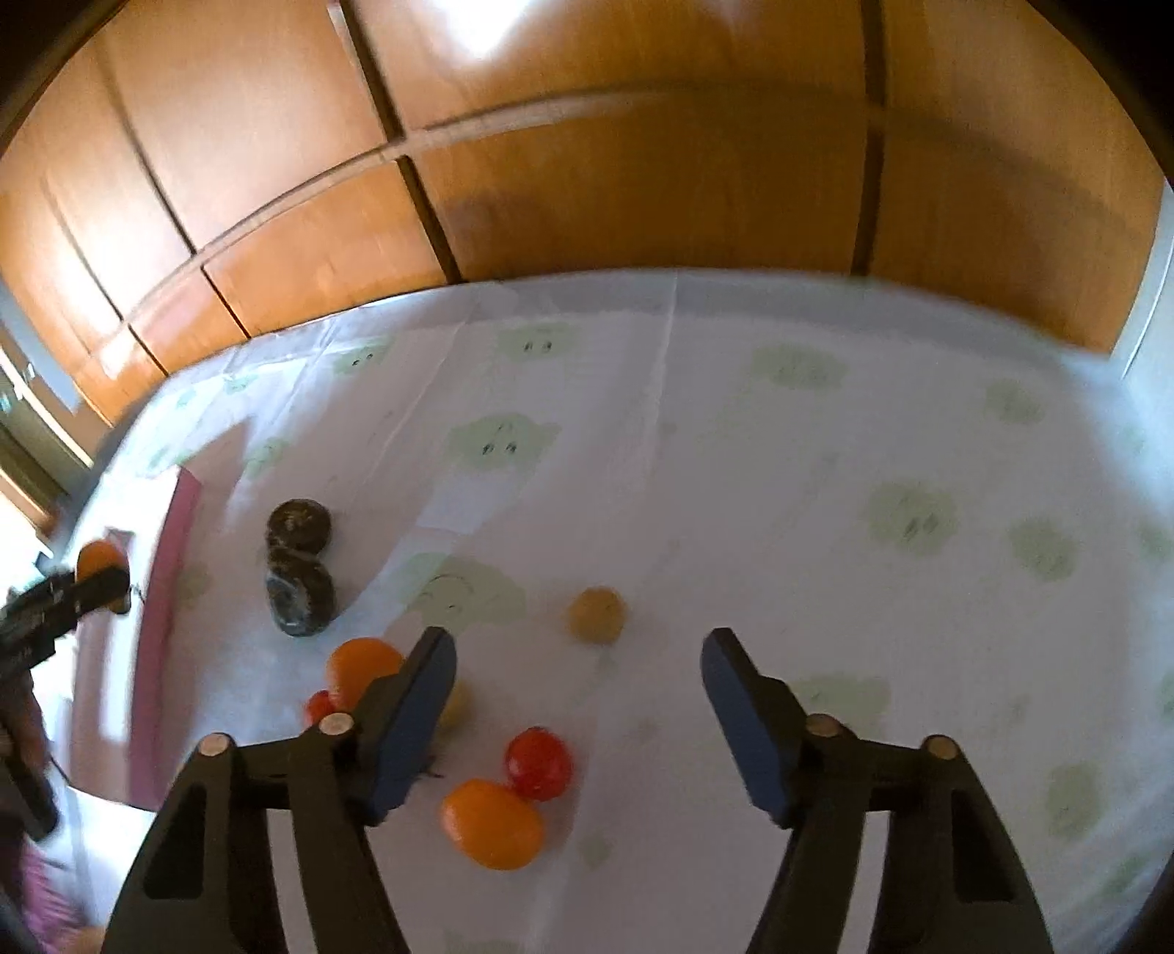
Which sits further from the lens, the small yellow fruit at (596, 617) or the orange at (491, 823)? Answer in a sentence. The small yellow fruit sits farther back.
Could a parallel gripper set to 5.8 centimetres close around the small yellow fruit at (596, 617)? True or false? true
